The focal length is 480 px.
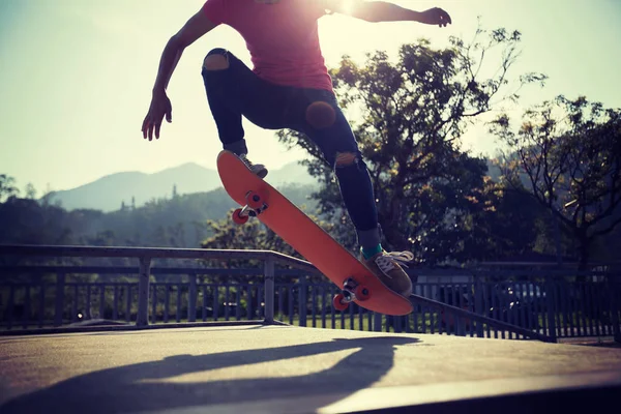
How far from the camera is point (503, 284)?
372 inches

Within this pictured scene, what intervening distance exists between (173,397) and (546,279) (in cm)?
1098

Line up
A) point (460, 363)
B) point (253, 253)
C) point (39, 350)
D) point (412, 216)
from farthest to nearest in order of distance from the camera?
point (412, 216) → point (253, 253) → point (39, 350) → point (460, 363)

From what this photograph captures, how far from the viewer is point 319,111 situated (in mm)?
2926

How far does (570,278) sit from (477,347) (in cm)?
4170

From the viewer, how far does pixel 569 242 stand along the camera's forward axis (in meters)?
53.2

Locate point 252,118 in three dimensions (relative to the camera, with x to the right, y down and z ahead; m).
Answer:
(-0.38, -0.57, 3.12)

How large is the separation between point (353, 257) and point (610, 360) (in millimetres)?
1698

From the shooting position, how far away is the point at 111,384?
4.25 feet

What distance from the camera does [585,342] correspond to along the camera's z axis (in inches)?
460

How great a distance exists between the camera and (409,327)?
8266 millimetres

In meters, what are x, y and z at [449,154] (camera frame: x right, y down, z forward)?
(6.24, -2.34, 21.58)

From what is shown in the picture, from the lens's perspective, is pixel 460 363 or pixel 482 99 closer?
pixel 460 363

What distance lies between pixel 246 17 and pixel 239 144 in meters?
0.80

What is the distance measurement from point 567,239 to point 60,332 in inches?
2257

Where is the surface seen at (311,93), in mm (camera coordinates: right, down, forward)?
(3, -701, 2979)

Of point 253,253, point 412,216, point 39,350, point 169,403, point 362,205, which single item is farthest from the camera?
point 412,216

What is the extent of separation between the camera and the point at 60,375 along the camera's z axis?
1453 mm

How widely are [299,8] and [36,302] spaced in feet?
148

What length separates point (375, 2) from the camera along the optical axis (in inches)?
112

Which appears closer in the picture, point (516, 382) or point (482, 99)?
point (516, 382)

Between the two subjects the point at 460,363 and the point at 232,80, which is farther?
the point at 232,80

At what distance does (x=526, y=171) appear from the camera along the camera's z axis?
27.0 meters
